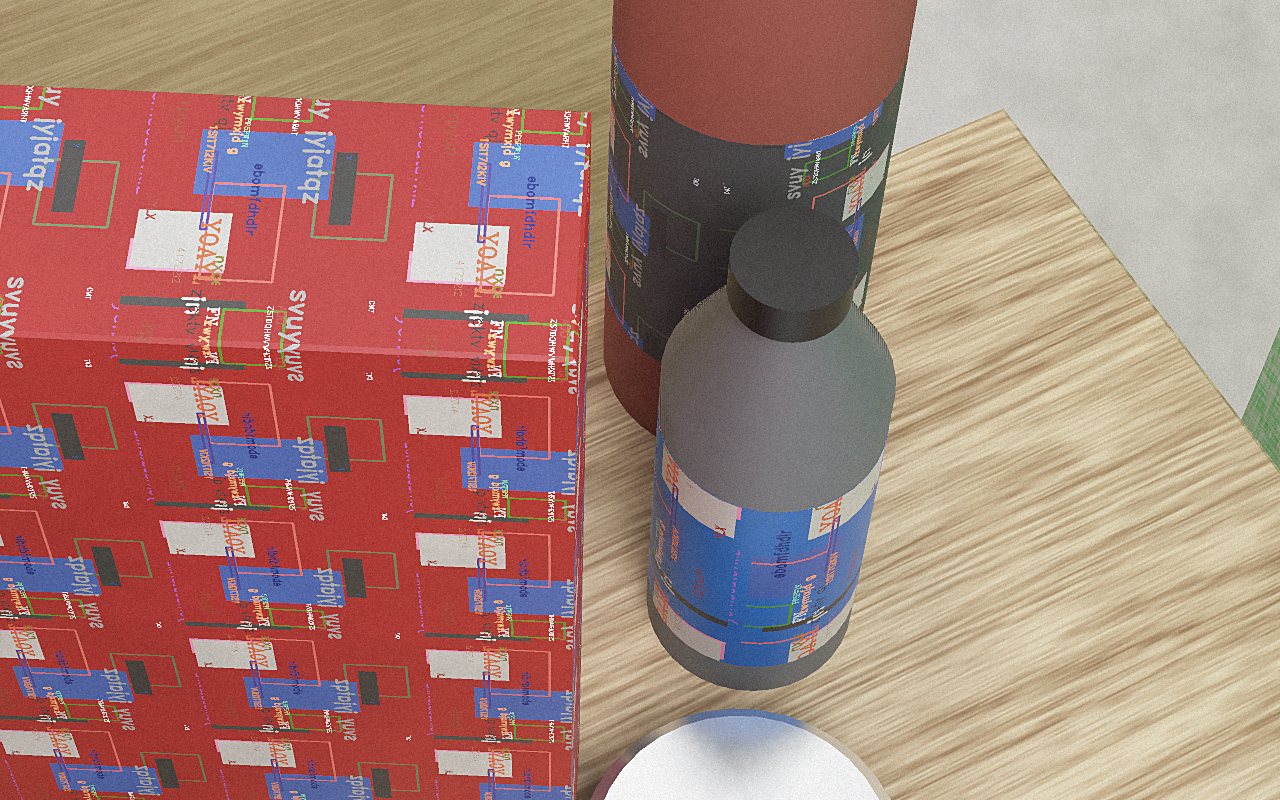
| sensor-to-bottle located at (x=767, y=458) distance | 0.641 m. |
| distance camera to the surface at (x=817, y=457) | 0.642 m. |
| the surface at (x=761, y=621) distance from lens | 0.707 m. |
